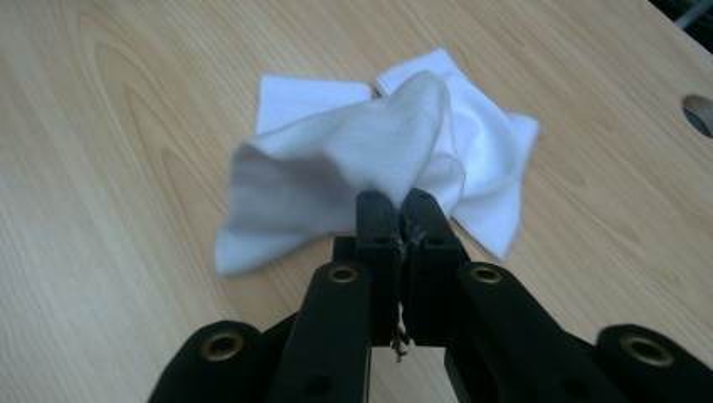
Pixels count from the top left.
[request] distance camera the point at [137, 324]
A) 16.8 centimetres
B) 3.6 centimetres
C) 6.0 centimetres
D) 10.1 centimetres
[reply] A)
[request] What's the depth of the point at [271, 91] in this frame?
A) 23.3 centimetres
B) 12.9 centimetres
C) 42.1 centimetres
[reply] A)
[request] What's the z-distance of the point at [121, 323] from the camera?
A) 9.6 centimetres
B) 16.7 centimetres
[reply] B)
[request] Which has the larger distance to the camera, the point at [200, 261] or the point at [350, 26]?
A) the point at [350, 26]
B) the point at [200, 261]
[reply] A)
